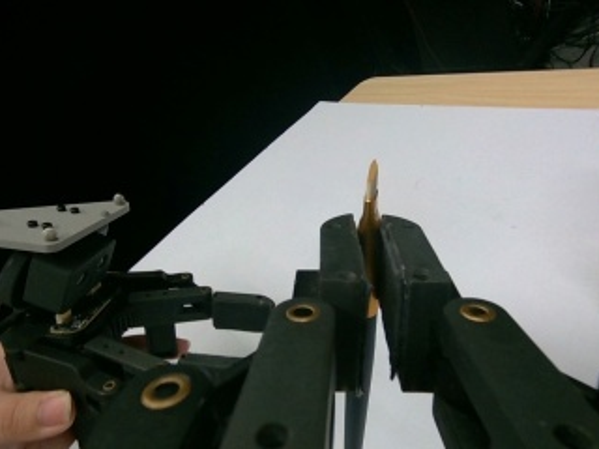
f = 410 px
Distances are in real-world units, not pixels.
How far is the spot at x=423, y=405 away from the spot at x=485, y=21?
Answer:
Around 156.8 cm.
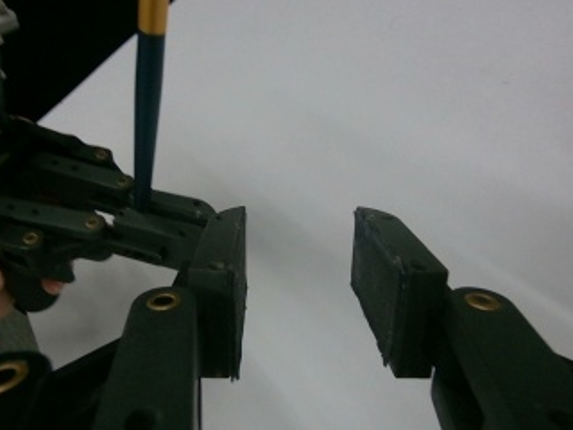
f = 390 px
How far is the spot at x=400, y=104 away from the spot at x=572, y=187?
Answer:
Around 11.4 cm.
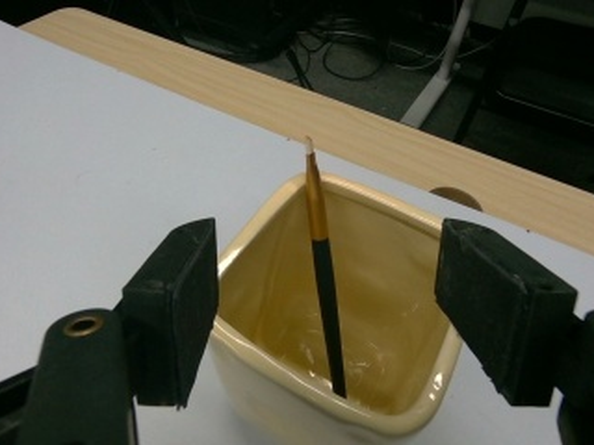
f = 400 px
How far is the spot at x=232, y=277 away from the spot at x=327, y=379?
Answer:
Around 11.1 cm.
